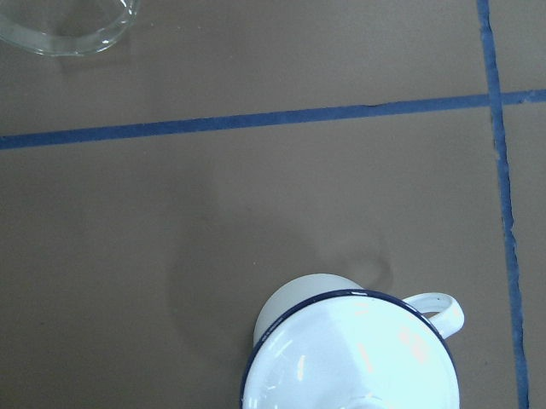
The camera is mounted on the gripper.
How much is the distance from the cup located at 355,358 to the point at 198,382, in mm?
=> My estimate is 151 mm.
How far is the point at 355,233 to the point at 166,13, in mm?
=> Roughly 213 mm in a straight line.
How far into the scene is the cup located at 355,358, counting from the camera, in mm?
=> Roughly 180 mm from the viewpoint.
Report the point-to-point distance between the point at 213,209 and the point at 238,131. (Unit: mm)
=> Straight line: 60 mm.
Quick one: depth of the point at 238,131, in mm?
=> Roughly 290 mm.
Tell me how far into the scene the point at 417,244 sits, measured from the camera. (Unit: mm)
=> Estimated at 295 mm.
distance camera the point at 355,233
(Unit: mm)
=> 293 mm from the camera.
